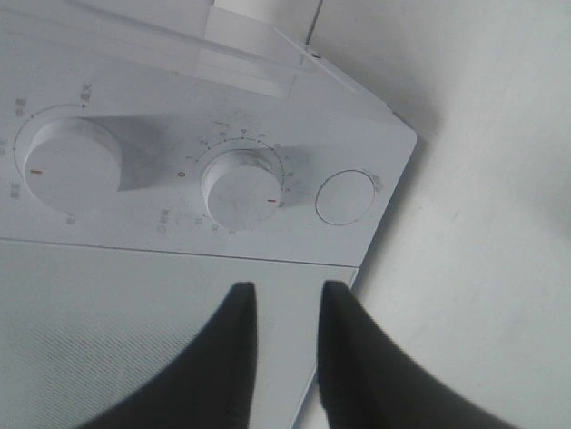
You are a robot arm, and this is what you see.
I'm wondering how far pixel (545,54) is from pixel (510,377).
Options: 13.9 centimeters | 28.6 centimeters
Answer: 13.9 centimeters
Please identify which of pixel (144,226) and pixel (121,367) is nearest the camera.
Options: pixel (144,226) | pixel (121,367)
Answer: pixel (144,226)
How far is pixel (498,102) to pixel (155,228)?
Options: 76.6 centimeters | 158.5 centimeters | 17.9 centimeters | 37.0 centimeters
Answer: 17.9 centimeters
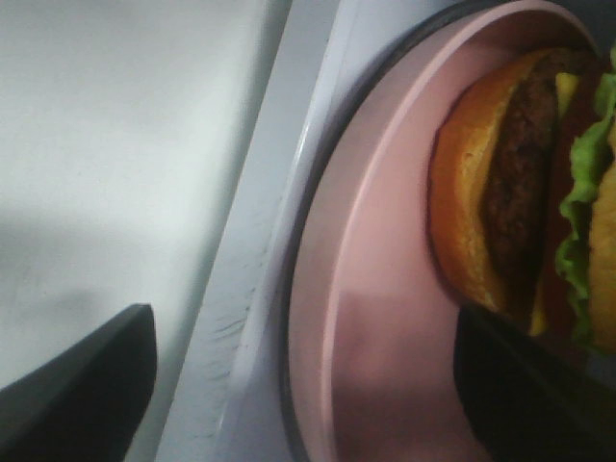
I'm wondering how far pixel (277,102) is from pixel (419,396).
Options: 7.6 centimeters | 22.1 centimeters | 12.9 centimeters | 4.4 centimeters
Answer: 12.9 centimeters
Please identify which of pixel (419,396) and pixel (293,196) is nearest the camera.
Options: pixel (293,196) | pixel (419,396)
Answer: pixel (293,196)
How far is pixel (371,274) to pixel (293,196)?
Options: 4.4 centimeters | 7.4 centimeters
Answer: 4.4 centimeters
